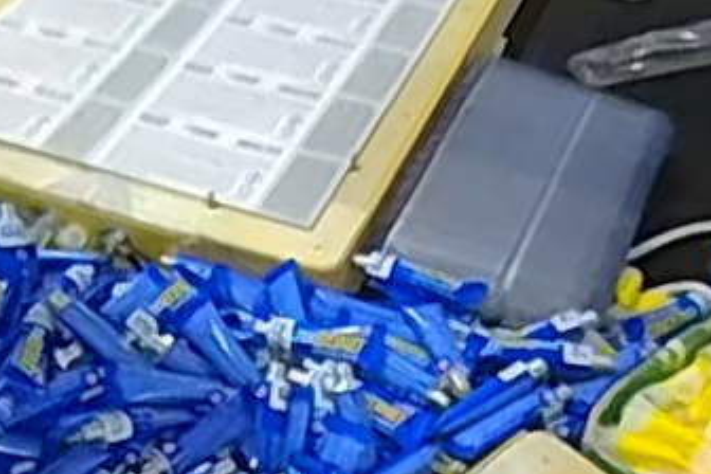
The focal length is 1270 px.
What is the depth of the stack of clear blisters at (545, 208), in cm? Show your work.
Opposite edges: (571, 81), (483, 314)
Actual span ~ 12.0 cm
Apparent span = sqrt((571 - 483)**2 + (314 - 81)**2) = 249 px
Depth = focal length * actual span / apparent span = 1270 * 12.0 / 249 = 61.2 cm
